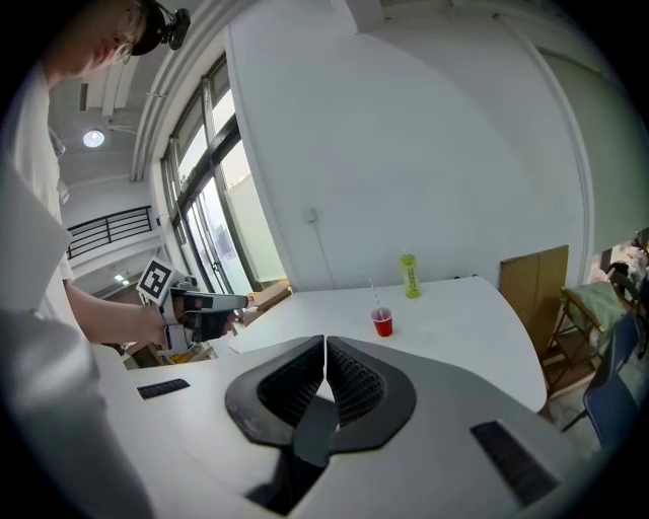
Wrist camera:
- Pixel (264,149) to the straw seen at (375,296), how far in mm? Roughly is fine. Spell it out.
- one thousand one hundred ninety-seven millimetres
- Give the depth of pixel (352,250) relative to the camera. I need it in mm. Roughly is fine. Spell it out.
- eight hundred ninety-four millimetres
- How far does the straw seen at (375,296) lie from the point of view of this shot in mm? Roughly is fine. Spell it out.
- six hundred ninety-five millimetres
